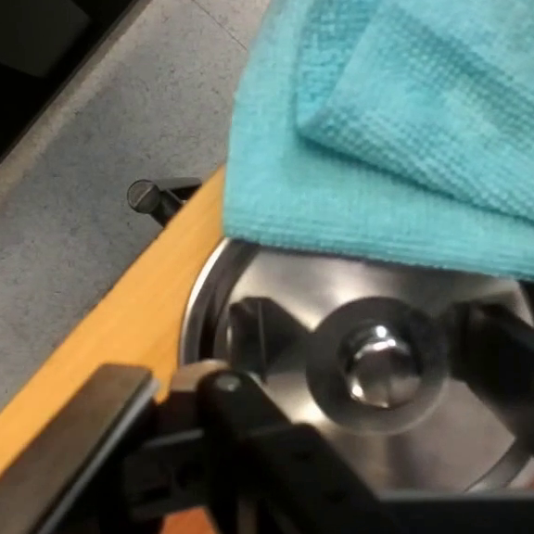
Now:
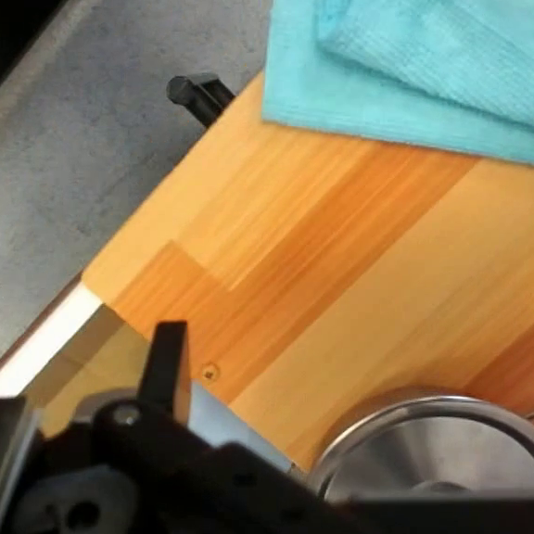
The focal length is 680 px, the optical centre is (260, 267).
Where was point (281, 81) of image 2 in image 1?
[249, 181]
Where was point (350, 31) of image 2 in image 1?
[342, 110]
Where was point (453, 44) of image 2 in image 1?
[492, 129]
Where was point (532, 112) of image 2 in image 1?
out of view
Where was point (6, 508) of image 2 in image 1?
on the gripper
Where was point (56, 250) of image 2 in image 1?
[28, 370]
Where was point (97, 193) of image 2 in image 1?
[75, 306]
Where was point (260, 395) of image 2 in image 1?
out of view
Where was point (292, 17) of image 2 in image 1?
[262, 96]
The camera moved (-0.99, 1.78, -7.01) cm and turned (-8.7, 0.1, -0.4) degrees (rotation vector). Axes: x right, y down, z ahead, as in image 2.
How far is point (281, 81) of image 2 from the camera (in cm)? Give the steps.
Same point in image 1: (249, 181)
Lens distortion: small
With the camera's turn undone = (249, 181) rotated by (8.7, -0.1, 0.4) degrees = (248, 73)
Parallax in x = 248 - 281 = -33 px
Pixels from centre = 248 - 260 = -12 px
Depth = (focal length * move right - pixels from centre * move ahead) / parallax = (680 * (-0.99) - (-12) * (-7.01)) / (-33) = (-673.2 - 84.12) / (-33) = -757.32 / (-33) = 22.9 cm
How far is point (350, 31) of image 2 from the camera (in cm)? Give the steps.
Same point in image 1: (342, 110)
Lens distortion: small
With the camera's turn undone = (342, 110) rotated by (8.7, -0.1, 0.4) degrees = (346, -3)
Parallax in y = -3 - 31 = -34 px
Pixels from centre = -3 - 267 = -270 px
Depth = (focal length * move down - pixels from centre * move ahead) / parallax = (680 * 1.78 - (-270) * (-7.01)) / (-34) = (1210.4 - 1892.7) / (-34) = -682.3 / (-34) = 20.1 cm
